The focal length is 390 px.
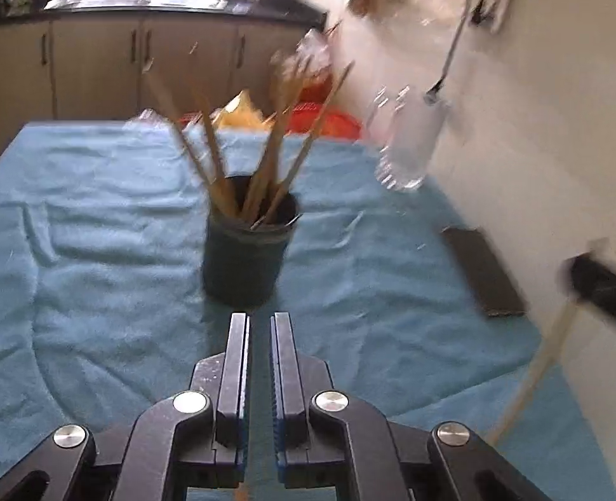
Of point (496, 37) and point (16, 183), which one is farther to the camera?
point (496, 37)

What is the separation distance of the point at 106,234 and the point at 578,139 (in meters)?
0.66

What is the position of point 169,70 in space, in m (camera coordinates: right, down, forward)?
(-0.532, -0.702, 1.343)

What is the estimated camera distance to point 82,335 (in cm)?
29.1

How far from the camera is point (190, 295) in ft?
1.18

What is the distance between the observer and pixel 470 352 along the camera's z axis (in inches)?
15.41

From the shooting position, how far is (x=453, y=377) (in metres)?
0.36

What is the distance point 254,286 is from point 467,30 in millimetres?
698

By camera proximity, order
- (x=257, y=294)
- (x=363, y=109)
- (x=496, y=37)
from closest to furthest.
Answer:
1. (x=257, y=294)
2. (x=496, y=37)
3. (x=363, y=109)

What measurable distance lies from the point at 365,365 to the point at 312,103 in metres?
1.21

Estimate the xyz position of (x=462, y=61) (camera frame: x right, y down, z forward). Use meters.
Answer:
(0.335, -0.384, 0.704)

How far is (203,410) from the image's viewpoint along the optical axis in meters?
0.08

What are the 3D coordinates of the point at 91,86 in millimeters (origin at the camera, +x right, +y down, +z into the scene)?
(-853, -651, 1280)

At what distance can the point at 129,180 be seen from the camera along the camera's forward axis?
46.6cm

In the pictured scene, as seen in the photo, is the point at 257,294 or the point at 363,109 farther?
the point at 363,109

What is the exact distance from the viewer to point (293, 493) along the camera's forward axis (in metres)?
0.25

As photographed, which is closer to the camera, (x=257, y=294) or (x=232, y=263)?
(x=232, y=263)

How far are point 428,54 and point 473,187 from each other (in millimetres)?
347

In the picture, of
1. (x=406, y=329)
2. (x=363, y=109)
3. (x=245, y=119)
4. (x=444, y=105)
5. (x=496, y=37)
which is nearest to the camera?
(x=406, y=329)

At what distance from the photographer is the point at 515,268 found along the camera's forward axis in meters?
0.63

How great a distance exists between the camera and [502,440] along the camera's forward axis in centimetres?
31.0

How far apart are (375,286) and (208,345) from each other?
199 mm

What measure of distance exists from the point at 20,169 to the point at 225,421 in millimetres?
531
